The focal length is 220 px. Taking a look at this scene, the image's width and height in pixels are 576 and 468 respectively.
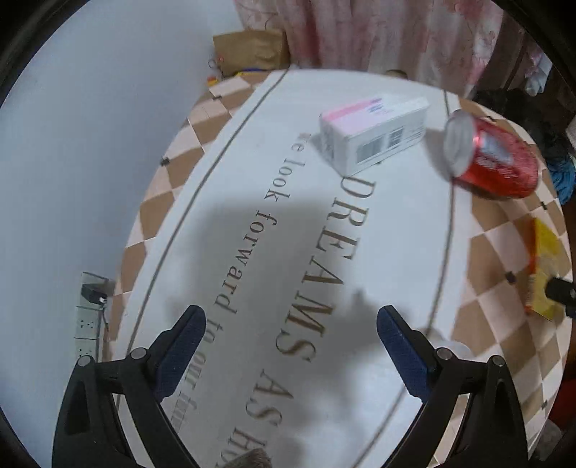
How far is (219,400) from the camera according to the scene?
0.13m

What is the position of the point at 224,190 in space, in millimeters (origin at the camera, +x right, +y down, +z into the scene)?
(-57, -45, 181)

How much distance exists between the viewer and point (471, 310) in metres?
0.12

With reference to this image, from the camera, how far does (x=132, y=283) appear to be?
166 millimetres

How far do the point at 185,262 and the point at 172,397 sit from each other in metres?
0.12

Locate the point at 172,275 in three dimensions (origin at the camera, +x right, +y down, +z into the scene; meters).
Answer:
(-0.097, 0.027, 0.163)

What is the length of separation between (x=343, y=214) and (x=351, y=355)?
0.327 feet

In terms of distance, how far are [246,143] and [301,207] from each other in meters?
0.09

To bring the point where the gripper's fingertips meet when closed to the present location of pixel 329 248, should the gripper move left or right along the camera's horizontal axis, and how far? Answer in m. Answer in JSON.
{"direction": "right", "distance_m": 0.027}

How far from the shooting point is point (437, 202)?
0.493 feet

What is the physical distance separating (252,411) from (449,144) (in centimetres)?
26.8

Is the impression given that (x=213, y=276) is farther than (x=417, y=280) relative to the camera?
Yes

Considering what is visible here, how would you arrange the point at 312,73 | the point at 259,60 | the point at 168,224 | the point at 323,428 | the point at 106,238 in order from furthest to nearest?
the point at 259,60, the point at 106,238, the point at 312,73, the point at 168,224, the point at 323,428

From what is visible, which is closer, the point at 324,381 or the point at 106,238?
the point at 324,381

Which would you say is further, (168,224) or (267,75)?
(267,75)

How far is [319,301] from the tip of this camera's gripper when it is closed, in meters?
0.02

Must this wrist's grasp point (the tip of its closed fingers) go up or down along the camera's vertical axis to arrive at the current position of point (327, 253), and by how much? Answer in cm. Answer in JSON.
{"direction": "up", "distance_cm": 2.8}

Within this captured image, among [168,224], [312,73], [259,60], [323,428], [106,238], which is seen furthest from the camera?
[259,60]

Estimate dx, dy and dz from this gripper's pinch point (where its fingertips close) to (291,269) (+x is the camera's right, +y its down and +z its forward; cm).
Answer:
(0.1, -1.7, 2.1)

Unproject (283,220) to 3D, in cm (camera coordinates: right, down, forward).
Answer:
(-0.5, -1.7, 16.4)

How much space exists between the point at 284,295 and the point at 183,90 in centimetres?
80.2

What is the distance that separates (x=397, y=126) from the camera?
0.14 m

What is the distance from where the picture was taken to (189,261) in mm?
164

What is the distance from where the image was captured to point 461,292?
0.412ft

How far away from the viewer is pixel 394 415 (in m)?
0.11

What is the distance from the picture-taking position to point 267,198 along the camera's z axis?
172mm

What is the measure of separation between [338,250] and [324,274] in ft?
0.06
